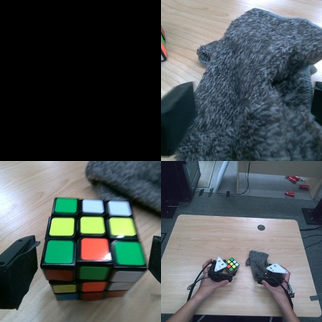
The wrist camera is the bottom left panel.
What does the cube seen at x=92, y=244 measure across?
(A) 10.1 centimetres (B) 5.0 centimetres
(B) 5.0 centimetres
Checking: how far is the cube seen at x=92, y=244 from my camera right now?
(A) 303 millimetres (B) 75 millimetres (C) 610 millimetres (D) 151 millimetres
(B) 75 millimetres
